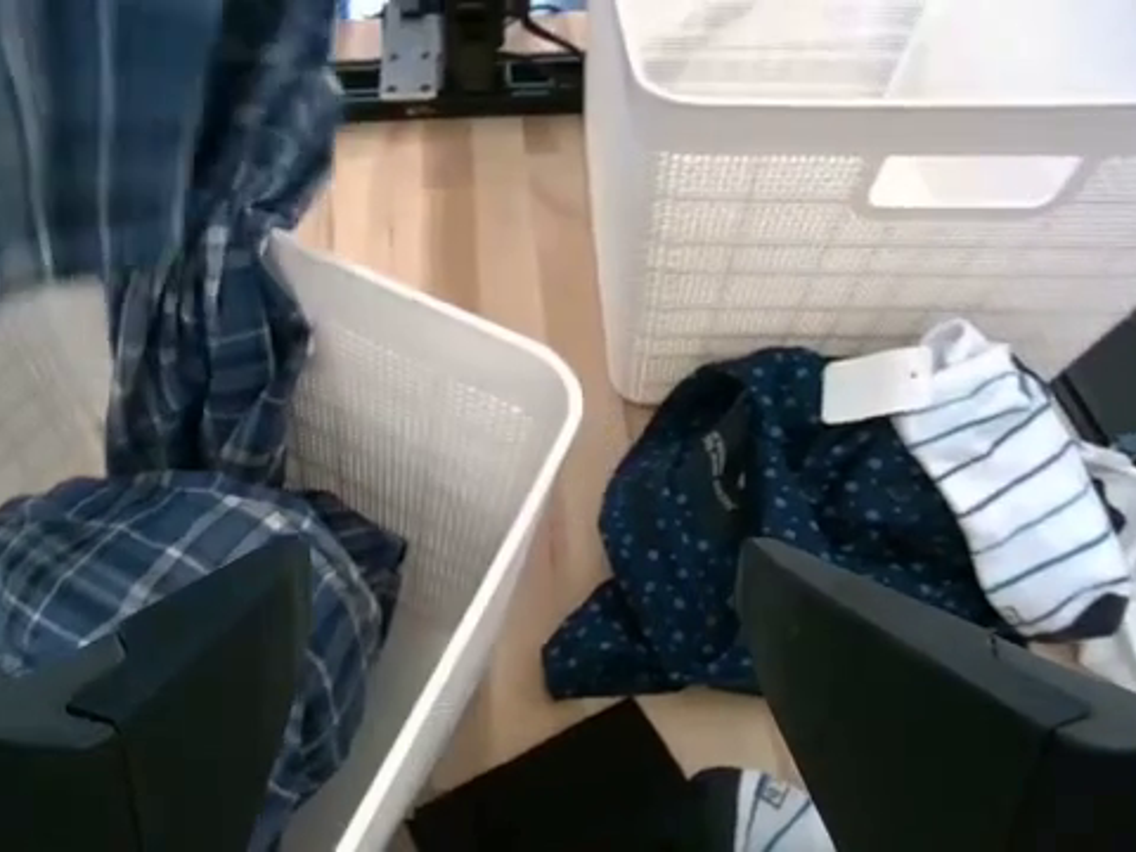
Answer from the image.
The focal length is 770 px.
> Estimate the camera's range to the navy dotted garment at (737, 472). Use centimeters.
Roughly 41.4 cm.
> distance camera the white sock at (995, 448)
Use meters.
About 0.383 m.
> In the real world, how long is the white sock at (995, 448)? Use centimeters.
I'd say 16.8 cm.
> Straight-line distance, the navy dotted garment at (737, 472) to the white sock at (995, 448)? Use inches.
That's roughly 4.9 in.
